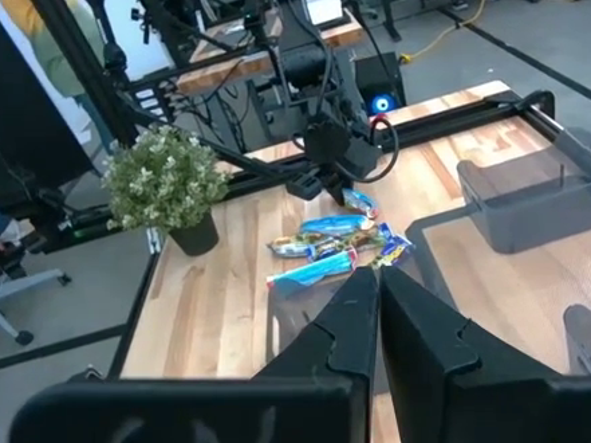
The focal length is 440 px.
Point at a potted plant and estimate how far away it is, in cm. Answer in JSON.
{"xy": [165, 183], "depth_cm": 62.6}
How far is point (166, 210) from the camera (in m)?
0.636
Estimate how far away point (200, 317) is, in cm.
63.0
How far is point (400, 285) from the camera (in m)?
0.092
